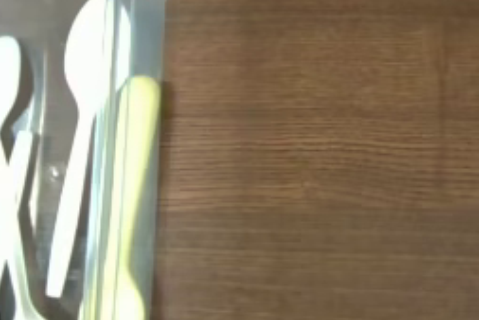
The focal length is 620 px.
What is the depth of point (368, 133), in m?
0.338
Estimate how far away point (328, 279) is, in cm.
32.4
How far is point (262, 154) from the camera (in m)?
0.341
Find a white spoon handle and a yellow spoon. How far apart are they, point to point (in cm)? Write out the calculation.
White spoon handle: at (59, 228), depth ≈ 33.9 cm
Yellow spoon: at (118, 319), depth ≈ 31.5 cm
Offset across the image ≈ 5.7 cm
Depth offset = 33.9 − 31.5 = 2.4 cm
Straight-line distance = √(offset across the image² + depth offset²) = √(5.7² + 2.4²) = 6.2 cm
